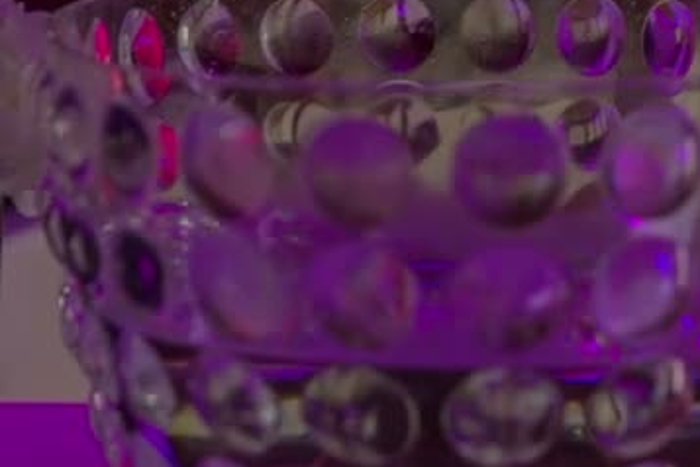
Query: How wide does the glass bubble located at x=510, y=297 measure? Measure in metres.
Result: approximately 0.042m
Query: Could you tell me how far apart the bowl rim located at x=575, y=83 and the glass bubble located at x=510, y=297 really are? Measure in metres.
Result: approximately 0.078m
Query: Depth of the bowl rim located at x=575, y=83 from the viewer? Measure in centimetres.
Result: approximately 86.9cm
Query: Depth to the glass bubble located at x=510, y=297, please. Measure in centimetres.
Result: approximately 87.7cm
